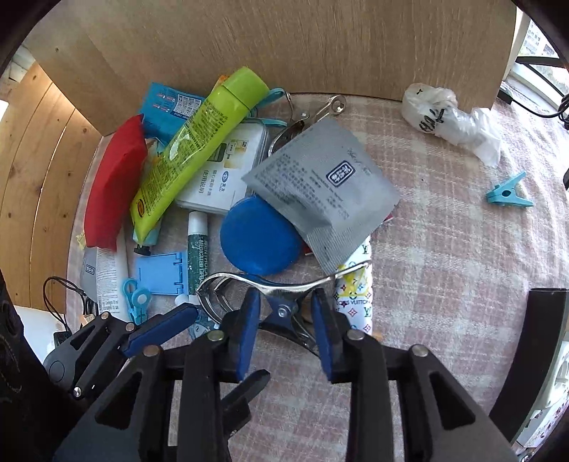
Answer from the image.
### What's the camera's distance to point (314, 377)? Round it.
Around 0.13 meters.

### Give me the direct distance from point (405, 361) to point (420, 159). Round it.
Around 0.13 meters.

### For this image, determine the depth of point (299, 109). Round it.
Around 0.15 meters.

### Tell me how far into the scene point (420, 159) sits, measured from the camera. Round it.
Around 0.13 meters.

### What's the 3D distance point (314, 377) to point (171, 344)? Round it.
Around 0.13 meters.

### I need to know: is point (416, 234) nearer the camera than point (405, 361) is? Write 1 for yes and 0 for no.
0

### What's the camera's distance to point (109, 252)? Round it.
Around 0.17 meters.

